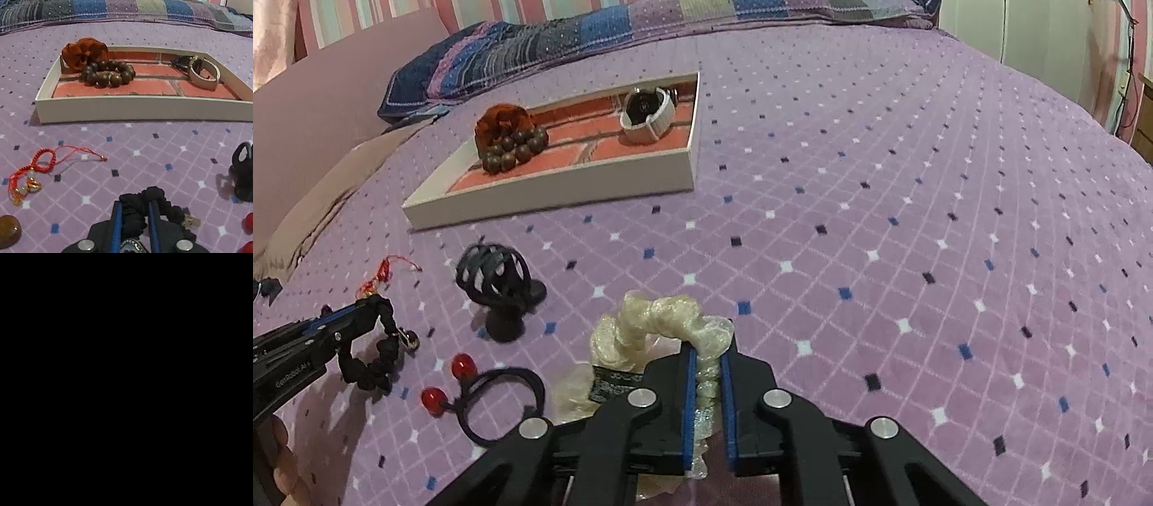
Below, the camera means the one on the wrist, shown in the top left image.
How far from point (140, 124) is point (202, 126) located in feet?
0.274

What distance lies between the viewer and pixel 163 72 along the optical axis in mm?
404

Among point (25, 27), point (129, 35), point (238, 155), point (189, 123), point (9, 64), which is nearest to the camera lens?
point (238, 155)

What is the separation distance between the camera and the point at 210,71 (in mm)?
404

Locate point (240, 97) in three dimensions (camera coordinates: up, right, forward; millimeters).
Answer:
(60, 212, 340)

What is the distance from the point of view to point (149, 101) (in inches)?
9.80

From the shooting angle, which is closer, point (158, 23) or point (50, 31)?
point (50, 31)

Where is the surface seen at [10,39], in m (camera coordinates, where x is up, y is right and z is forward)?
(0.381, -0.486, 0.715)

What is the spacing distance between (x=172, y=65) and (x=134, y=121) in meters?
0.247

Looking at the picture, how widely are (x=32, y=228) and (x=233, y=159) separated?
192 millimetres

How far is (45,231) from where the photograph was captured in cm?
13.5

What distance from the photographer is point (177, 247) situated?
0.220 feet

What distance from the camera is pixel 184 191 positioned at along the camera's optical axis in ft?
0.577

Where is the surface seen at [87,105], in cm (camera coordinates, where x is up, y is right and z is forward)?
(2.6, -4.7, 24.4)

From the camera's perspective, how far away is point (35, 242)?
0.127m

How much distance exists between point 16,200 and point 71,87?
22.3 centimetres

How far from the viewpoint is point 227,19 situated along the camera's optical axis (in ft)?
3.723

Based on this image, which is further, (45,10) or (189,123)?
(45,10)

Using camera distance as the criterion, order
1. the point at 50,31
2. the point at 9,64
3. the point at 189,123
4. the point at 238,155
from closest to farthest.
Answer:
the point at 238,155 → the point at 189,123 → the point at 9,64 → the point at 50,31

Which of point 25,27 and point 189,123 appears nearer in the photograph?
point 189,123

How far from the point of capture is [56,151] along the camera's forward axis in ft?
0.689

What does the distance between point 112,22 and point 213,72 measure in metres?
0.725

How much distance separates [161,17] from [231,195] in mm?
1069
